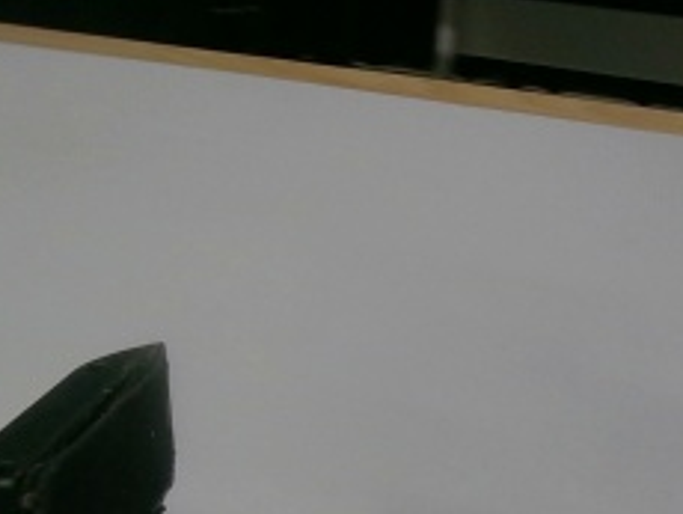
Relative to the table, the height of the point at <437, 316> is 0.0cm.
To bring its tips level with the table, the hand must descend 8.4cm.
